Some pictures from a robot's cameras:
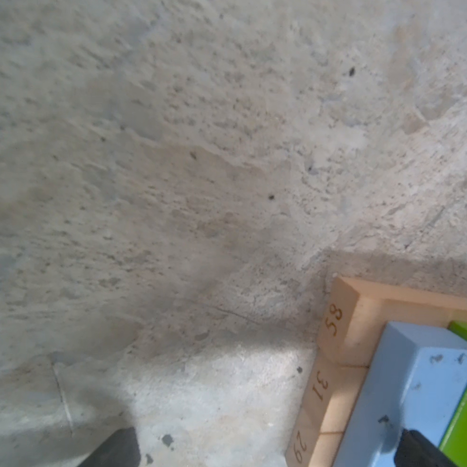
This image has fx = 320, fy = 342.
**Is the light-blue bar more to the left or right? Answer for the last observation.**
Right.

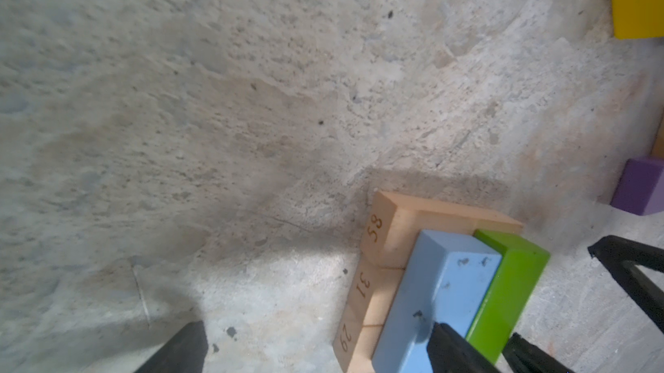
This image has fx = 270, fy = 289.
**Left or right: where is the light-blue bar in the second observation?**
Right.

